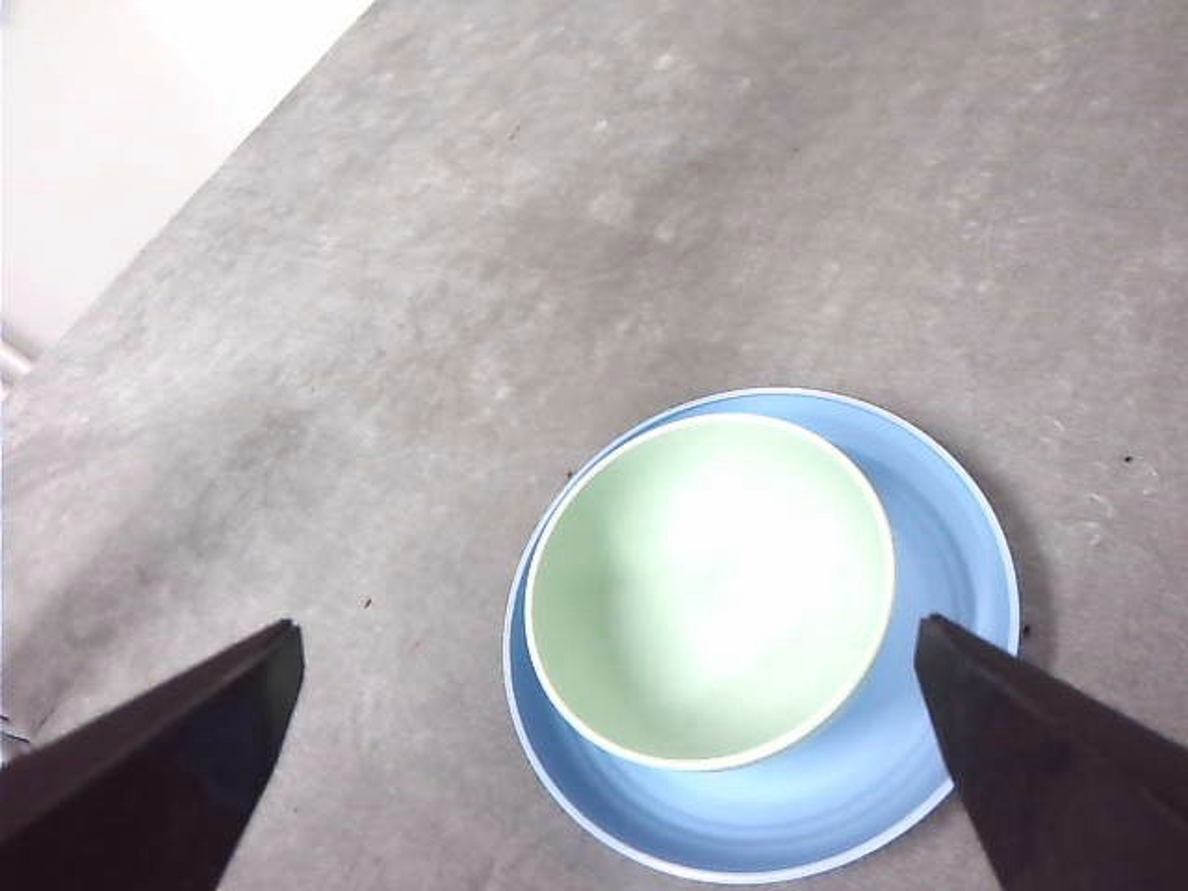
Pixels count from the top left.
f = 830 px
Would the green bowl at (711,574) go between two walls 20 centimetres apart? yes
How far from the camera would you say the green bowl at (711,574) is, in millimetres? 337 millimetres
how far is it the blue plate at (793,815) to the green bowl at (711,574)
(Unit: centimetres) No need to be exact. 9 centimetres
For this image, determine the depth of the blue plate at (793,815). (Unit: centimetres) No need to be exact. 29 centimetres
